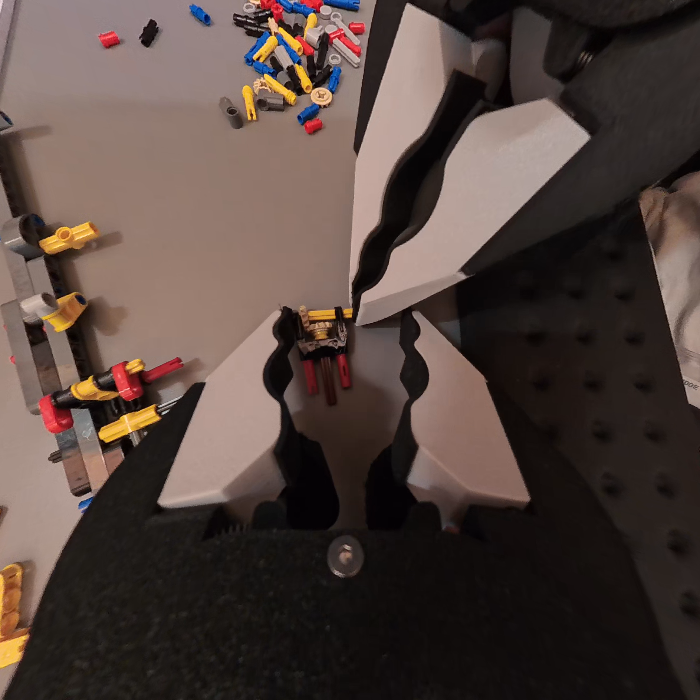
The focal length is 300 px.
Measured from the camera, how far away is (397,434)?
8.9cm

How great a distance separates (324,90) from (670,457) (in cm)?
25.8

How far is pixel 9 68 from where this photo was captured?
172 mm

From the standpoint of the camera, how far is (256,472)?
0.220ft

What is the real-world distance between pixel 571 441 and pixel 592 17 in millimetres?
133

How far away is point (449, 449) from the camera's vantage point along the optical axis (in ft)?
0.236

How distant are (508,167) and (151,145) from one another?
19.2cm

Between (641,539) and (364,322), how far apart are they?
143 mm

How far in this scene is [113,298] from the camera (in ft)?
0.487

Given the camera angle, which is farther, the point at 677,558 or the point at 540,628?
the point at 677,558

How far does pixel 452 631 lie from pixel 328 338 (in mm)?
118

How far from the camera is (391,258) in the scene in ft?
0.355

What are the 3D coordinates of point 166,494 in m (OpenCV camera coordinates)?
(-0.038, 0.030, 0.063)

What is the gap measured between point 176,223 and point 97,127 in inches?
3.04

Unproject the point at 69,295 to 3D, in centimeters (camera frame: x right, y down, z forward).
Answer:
(-12.7, -2.5, 13.5)

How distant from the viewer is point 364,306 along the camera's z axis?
128 millimetres

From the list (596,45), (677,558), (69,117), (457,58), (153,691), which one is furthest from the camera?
(69,117)

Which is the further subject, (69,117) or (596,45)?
(69,117)

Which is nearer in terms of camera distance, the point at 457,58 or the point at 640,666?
the point at 640,666

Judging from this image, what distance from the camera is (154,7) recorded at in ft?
0.621

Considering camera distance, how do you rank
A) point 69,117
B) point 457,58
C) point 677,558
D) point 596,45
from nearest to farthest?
point 596,45 → point 457,58 → point 677,558 → point 69,117

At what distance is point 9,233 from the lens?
5.27 inches

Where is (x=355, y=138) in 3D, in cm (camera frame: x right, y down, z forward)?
(0.2, -7.6, 10.6)
